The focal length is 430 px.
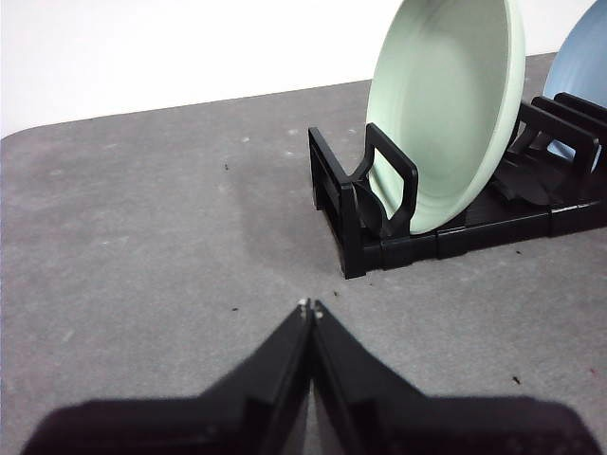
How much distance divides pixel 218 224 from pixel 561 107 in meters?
0.315

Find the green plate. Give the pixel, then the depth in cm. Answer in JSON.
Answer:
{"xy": [447, 103], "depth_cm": 33.2}

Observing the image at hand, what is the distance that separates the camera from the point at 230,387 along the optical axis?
3.22 inches

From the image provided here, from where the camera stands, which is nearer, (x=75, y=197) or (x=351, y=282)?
(x=351, y=282)

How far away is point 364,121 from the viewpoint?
588mm

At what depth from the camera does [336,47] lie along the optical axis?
72.3 cm

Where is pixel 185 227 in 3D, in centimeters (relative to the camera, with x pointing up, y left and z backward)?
(0.0, 11.6, -39.8)

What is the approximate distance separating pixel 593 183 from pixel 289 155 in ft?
1.006

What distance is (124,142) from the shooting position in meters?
0.594

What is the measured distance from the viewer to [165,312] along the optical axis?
306mm

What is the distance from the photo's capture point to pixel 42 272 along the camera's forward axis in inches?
14.06

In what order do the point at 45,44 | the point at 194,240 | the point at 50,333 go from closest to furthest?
the point at 50,333, the point at 194,240, the point at 45,44

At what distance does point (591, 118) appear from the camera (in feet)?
1.123

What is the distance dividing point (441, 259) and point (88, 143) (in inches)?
20.12

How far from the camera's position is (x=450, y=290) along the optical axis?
0.301 m

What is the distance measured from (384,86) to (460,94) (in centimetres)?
9.6

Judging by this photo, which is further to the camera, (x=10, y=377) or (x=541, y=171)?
(x=541, y=171)

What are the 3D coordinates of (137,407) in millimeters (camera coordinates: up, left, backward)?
(-23, 22, -56)
